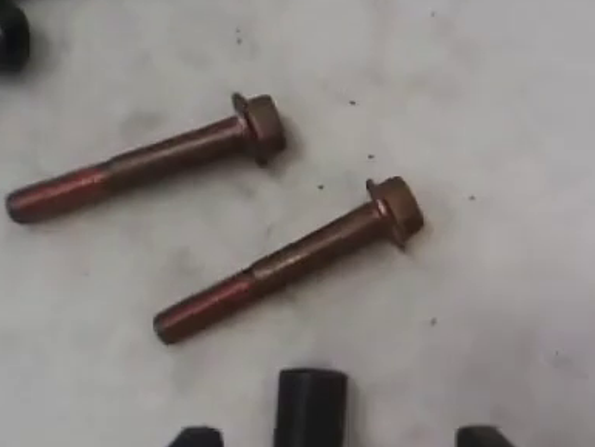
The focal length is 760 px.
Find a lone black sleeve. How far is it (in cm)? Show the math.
Position in the image: (308, 441)
Edges: (274, 439), (344, 445)
Size in the image = √((344 − 274)² + (445 − 439)²) = 70 px
Physical size ≈ 1.8 cm
Distance = focal length × physical size ÷ size in the image = 760 × 1.8 ÷ 70 = 19.5 cm
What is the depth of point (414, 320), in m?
0.206
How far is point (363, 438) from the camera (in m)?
0.204
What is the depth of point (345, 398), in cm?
19.7
